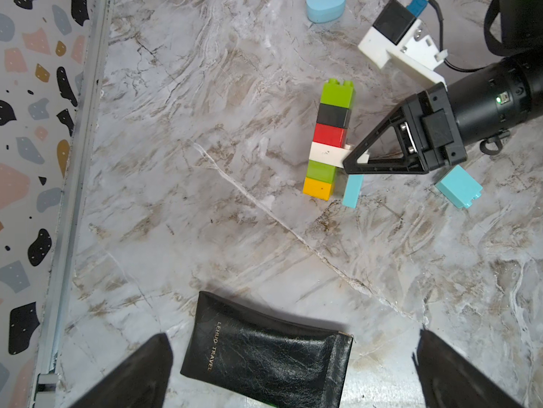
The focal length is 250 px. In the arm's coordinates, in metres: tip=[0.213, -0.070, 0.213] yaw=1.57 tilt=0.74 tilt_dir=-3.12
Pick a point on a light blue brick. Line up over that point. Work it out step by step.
Light blue brick: at (458, 186)
Going straight down, the gripper lands at: (297, 299)
Gap right in the image ≈ 0.200 m
Gap up in the image ≈ 0.124 m
Image right, in the arm's axes = (cos(yaw), sin(yaw)) = (cos(1.57), sin(1.57)) = (0.001, 1.000)
Image up, in the arm's axes = (-sin(yaw), cos(yaw)) = (-1.000, 0.001)
Move = gap right * image right + gap up * image up = 0.200 * (0.001, 1.000) + 0.124 * (-1.000, 0.001) = (-0.124, 0.200) m
Target = tip + move = (0.213, -0.070) + (-0.124, 0.200) = (0.089, 0.130) m
Distance to move = sqrt((-0.124)^2 + 0.200^2) = 0.235 m
Already lined up (within 0.02 m)? 0.235 >= 0.02, so no
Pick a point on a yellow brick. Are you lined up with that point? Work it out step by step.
Yellow brick: at (318, 189)
Going straight down, the gripper lands at: (297, 299)
Gap right in the image ≈ 0.026 m
Gap up in the image ≈ 0.117 m
Image right, in the arm's axes = (cos(yaw), sin(yaw)) = (cos(1.57), sin(1.57)) = (0.001, 1.000)
Image up, in the arm's axes = (-sin(yaw), cos(yaw)) = (-1.000, 0.001)
Move = gap right * image right + gap up * image up = 0.026 * (0.001, 1.000) + 0.117 * (-1.000, 0.001) = (-0.117, 0.026) m
Target = tip + move = (0.213, -0.070) + (-0.117, 0.026) = (0.096, -0.044) m
Distance to move = sqrt((-0.117)^2 + 0.026^2) = 0.120 m
Lined up (within 0.02 m)? 0.120 >= 0.02, so no
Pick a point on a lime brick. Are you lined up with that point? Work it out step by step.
Lime brick: at (338, 94)
Going straight down, the gripper lands at: (297, 299)
Gap right in the image ≈ 0.049 m
Gap up in the image ≈ 0.211 m
Image right, in the arm's axes = (cos(yaw), sin(yaw)) = (cos(1.57), sin(1.57)) = (0.001, 1.000)
Image up, in the arm's axes = (-sin(yaw), cos(yaw)) = (-1.000, 0.001)
Move = gap right * image right + gap up * image up = 0.049 * (0.001, 1.000) + 0.211 * (-1.000, 0.001) = (-0.211, 0.049) m
Target = tip + move = (0.213, -0.070) + (-0.211, 0.049) = (0.002, -0.021) m
Distance to move = sqrt((-0.211)^2 + 0.049^2) = 0.217 m
Lined up (within 0.02 m)? 0.217 >= 0.02, so no
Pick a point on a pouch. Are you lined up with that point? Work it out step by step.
Pouch: at (276, 360)
Going straight down, the gripper lands at: (297, 299)
Gap right in the image ≈ -0.023 m
Gap up in the image ≈ -0.056 m
Image right, in the arm's axes = (cos(yaw), sin(yaw)) = (cos(1.57), sin(1.57)) = (0.001, 1.000)
Image up, in the arm's axes = (-sin(yaw), cos(yaw)) = (-1.000, 0.001)
Move = gap right * image right + gap up * image up = -0.023 * (0.001, 1.000) + (-0.056) * (-1.000, 0.001) = (0.056, -0.023) m
Target = tip + move = (0.213, -0.070) + (0.056, -0.023) = (0.269, -0.093) m
Distance to move = sqrt(0.056^2 + (-0.023)^2) = 0.061 m
Lined up (within 0.02 m)? 0.061 >= 0.02, so no
